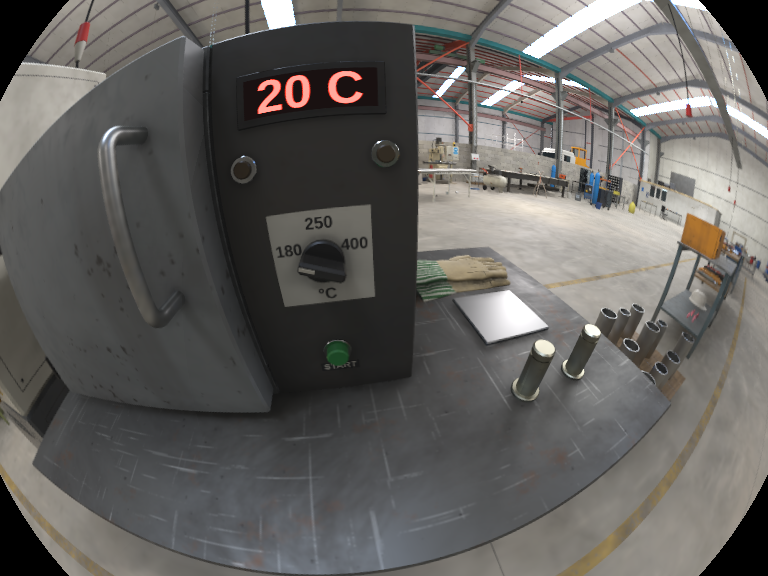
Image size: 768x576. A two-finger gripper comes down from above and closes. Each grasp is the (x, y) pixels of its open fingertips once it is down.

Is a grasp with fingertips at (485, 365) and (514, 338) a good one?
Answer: No

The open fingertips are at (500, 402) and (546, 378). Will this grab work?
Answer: No

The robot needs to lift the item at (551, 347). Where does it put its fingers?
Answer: [[516, 361], [554, 377]]

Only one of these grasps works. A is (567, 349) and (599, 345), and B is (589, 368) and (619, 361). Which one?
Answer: A

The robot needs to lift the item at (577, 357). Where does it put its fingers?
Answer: [[570, 333], [598, 363]]

